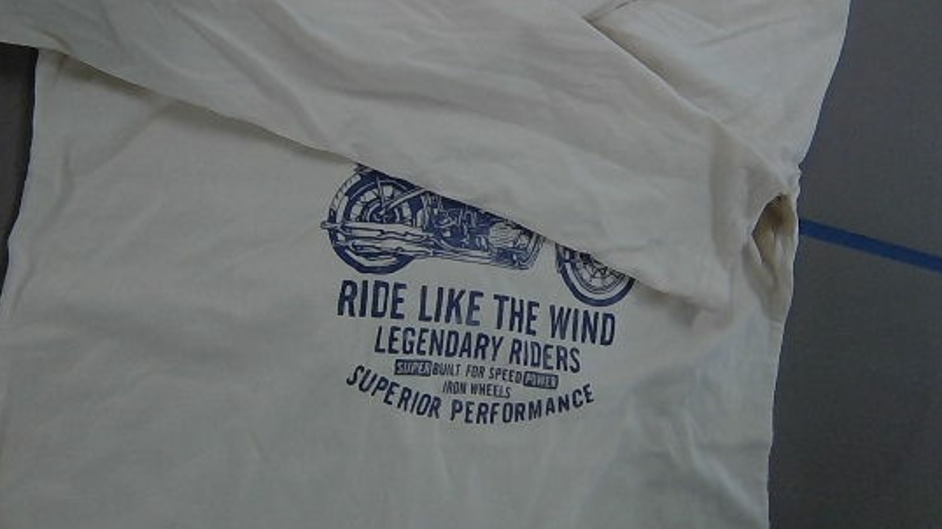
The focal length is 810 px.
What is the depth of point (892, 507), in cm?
50.6
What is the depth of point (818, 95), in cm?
50.7
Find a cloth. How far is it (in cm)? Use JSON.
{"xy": [405, 235], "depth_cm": 39.5}
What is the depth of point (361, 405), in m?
0.374
